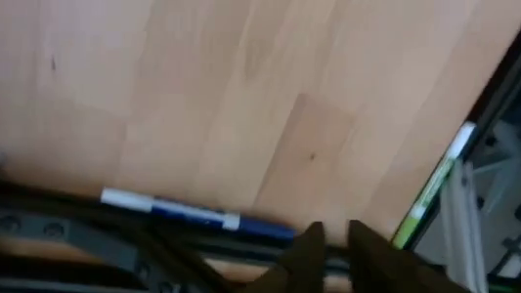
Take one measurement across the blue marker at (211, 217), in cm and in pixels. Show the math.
Physical size: about 13.3 cm
Edges: (102, 195), (294, 234)
Size in pixels = sqrt((294 - 102)^2 + (234 - 195)^2) = 196 px
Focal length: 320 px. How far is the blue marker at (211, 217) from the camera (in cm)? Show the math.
Depth = focal length * physical size / size in pixels = 320 * 13.3 / 196 = 21.7 cm
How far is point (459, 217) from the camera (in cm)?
27.9
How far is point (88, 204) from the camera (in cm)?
18.9
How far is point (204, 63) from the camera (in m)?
0.18
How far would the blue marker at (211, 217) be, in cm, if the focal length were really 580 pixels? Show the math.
Depth = focal length * physical size / size in pixels = 580 * 13.3 / 196 = 39.4 cm
